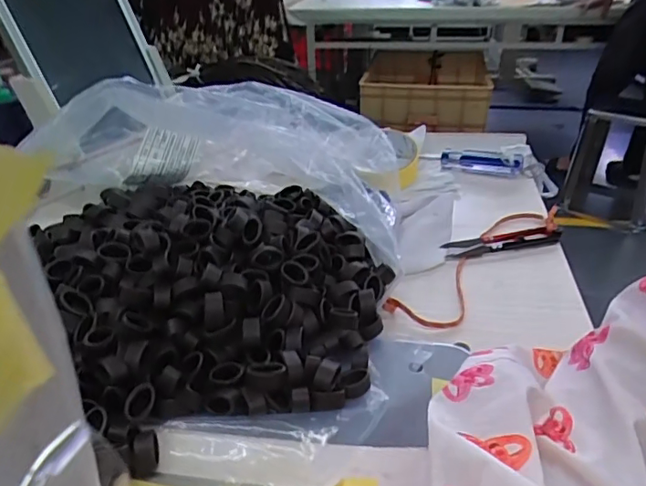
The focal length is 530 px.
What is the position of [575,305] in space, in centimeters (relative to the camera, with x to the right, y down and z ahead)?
(18.3, 4.5, 38.5)

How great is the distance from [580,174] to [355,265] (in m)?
2.301

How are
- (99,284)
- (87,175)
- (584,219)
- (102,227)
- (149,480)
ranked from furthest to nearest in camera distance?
(584,219), (87,175), (102,227), (99,284), (149,480)

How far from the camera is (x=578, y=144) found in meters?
2.261

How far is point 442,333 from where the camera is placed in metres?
0.363

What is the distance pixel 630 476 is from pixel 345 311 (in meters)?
0.182

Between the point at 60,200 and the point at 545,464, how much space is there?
508mm

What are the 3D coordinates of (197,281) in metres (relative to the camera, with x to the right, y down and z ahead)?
(-0.077, 0.024, 0.326)

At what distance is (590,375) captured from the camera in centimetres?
24.1

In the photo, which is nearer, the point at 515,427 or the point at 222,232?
the point at 515,427

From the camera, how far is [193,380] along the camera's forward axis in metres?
0.295

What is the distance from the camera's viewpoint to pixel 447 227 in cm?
45.1

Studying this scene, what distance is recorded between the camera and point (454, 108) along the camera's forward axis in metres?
2.583

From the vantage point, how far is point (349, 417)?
291 millimetres

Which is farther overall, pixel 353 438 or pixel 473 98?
pixel 473 98

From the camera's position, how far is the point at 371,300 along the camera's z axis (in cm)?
34.5

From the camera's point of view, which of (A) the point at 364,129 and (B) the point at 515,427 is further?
(A) the point at 364,129

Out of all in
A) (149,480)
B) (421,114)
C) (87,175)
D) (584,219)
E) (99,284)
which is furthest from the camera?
(421,114)

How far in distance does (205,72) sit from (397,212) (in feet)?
7.104

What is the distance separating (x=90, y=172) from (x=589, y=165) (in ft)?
7.638

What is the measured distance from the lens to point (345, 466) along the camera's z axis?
0.881 ft

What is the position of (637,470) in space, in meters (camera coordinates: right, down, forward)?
(0.113, 0.082, 0.191)

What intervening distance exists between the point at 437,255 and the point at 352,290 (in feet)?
0.389
